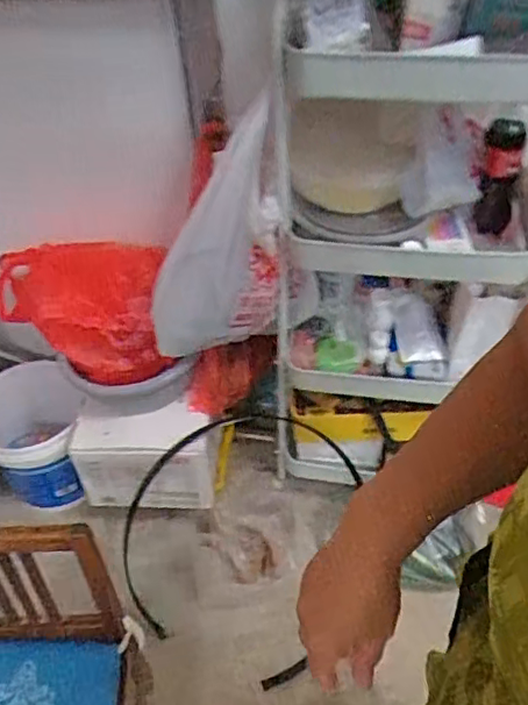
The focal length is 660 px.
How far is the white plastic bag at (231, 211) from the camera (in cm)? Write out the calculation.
Endpoints: (265, 90), (265, 333)
Physical span: about 39.3 cm
Span in the image = 333 - 90 = 243 px
Depth = focal length * physical span / span in the image = 660 * 39.3 / 243 = 106.7 cm
